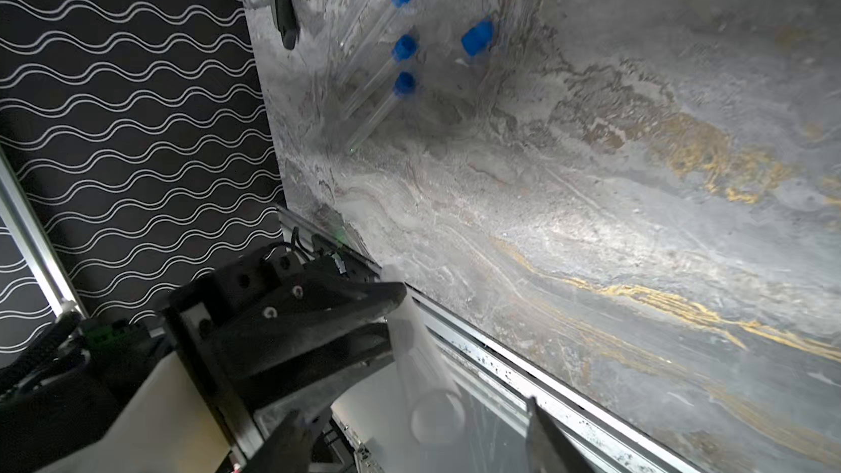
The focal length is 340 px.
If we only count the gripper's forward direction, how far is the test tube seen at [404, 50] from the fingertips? 29 centimetres
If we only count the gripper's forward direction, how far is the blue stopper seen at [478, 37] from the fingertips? 22 centimetres
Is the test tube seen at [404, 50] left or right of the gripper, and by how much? Left by 2 centimetres
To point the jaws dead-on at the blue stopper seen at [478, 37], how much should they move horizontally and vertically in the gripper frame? Right by 4 centimetres, then up by 10 centimetres
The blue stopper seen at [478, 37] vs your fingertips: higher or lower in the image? Higher
